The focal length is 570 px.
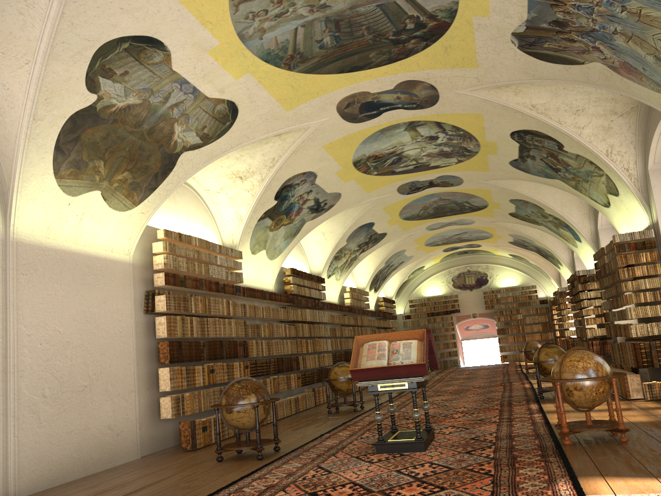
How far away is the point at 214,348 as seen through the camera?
14072 mm

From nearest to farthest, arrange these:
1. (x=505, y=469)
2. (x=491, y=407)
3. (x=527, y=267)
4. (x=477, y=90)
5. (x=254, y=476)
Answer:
1. (x=505, y=469)
2. (x=254, y=476)
3. (x=477, y=90)
4. (x=491, y=407)
5. (x=527, y=267)

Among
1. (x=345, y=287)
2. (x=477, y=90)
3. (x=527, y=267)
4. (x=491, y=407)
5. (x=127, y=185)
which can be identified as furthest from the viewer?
(x=527, y=267)

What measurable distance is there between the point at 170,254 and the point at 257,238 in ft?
15.4

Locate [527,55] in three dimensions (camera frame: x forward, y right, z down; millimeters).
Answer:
(10736, 3699, -3829)

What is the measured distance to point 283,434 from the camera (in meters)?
13.0

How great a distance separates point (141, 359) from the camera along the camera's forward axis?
12.3 m

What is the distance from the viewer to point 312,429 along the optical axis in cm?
1354

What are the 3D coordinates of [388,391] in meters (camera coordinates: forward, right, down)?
(9.41, 0.95, 2.17)

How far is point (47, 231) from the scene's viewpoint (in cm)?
1003

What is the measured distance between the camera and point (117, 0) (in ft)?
26.9

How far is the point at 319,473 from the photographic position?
831 centimetres

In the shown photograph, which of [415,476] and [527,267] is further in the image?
[527,267]

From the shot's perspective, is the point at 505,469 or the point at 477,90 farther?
the point at 477,90

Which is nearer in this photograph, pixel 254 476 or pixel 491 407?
pixel 254 476

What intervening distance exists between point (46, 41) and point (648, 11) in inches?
333

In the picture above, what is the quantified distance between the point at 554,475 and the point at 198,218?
11.3 meters

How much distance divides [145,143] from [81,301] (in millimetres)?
3248

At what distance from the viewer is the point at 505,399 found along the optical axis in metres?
15.6

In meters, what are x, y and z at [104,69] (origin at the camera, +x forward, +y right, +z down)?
(9.15, -3.62, -3.04)

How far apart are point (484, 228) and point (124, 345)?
2223 cm

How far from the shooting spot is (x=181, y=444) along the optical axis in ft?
39.0

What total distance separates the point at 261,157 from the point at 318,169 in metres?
2.30
